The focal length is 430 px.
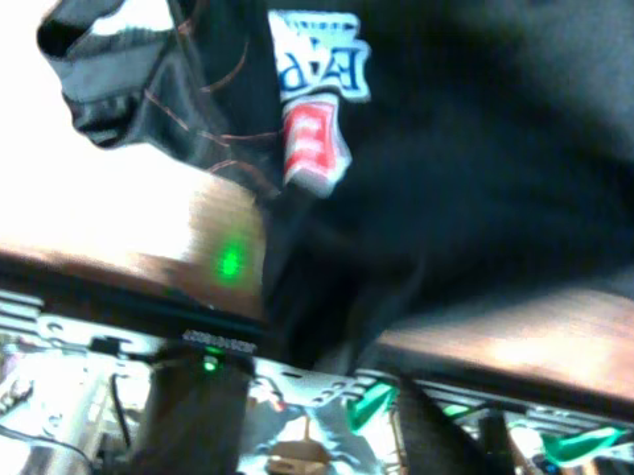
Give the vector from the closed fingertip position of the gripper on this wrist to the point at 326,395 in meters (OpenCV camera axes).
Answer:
(0.007, 0.076, 0.204)

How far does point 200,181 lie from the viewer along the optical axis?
19.3 cm

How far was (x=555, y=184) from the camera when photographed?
0.598ft

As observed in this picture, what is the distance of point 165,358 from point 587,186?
242mm

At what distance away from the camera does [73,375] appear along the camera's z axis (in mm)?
251

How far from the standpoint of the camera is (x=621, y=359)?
1.052ft

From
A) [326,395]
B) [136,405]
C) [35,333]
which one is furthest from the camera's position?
[326,395]

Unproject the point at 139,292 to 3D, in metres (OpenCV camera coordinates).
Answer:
(-0.110, 0.034, 0.265)

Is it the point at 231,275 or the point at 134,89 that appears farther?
the point at 231,275

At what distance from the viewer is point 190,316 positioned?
266 millimetres

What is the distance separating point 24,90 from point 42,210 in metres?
0.07

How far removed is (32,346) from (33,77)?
0.562ft

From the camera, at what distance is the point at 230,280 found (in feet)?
0.83

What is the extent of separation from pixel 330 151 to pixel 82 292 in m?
0.18

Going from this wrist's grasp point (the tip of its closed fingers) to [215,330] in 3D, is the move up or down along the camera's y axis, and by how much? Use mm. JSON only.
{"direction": "down", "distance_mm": 23}

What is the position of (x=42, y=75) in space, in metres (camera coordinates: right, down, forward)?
(-0.099, -0.058, 0.154)

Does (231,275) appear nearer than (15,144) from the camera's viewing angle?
No

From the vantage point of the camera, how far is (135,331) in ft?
0.81

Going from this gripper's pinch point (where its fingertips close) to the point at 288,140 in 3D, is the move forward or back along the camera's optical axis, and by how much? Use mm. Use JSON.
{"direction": "forward", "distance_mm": 64}

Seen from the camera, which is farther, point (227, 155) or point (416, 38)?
point (227, 155)

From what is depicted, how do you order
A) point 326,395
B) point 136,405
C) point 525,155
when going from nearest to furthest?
1. point 525,155
2. point 136,405
3. point 326,395

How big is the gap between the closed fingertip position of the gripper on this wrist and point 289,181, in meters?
0.09

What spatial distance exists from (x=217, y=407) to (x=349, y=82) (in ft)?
0.36

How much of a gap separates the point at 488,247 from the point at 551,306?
0.314 ft

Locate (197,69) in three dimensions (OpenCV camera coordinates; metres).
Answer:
(-0.040, -0.056, 0.143)

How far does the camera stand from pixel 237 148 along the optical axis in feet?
0.52

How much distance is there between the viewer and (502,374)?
0.34 metres
